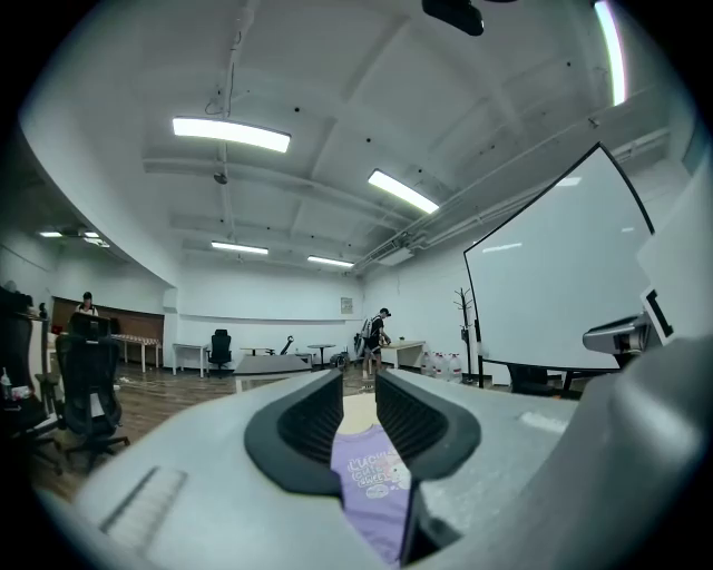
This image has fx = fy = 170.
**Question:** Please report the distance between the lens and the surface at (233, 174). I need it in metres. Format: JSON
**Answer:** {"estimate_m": 1.90}

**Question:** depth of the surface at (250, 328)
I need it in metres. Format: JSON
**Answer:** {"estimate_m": 4.03}

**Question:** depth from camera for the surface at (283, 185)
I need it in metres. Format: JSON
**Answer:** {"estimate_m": 2.31}

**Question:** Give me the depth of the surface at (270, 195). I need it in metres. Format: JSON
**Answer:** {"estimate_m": 2.62}

